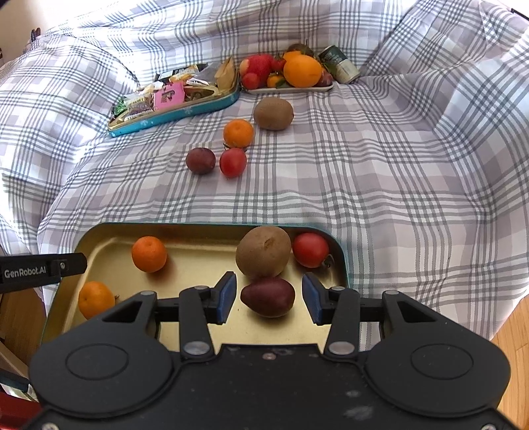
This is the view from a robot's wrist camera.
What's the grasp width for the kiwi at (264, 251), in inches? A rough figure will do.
Roughly 2 inches.
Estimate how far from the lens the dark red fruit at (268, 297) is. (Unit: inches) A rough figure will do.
Roughly 8 inches.
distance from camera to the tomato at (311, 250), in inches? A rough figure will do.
Roughly 9 inches.
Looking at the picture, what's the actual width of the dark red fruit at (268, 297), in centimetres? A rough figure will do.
Roughly 4 centimetres.
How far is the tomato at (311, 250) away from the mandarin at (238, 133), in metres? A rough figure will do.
Roughly 0.19 metres.
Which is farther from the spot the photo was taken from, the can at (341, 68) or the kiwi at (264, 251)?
The can.
